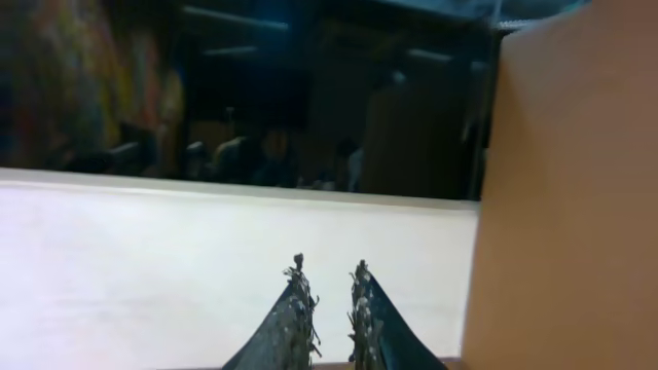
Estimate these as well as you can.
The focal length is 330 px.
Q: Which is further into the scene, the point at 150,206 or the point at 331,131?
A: The point at 331,131
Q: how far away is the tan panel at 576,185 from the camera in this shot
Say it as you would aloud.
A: Twenty-two inches
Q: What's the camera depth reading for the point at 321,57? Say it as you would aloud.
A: Twenty-nine inches
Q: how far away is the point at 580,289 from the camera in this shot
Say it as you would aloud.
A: Twenty-two inches
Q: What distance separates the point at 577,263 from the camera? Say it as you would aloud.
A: Twenty-two inches
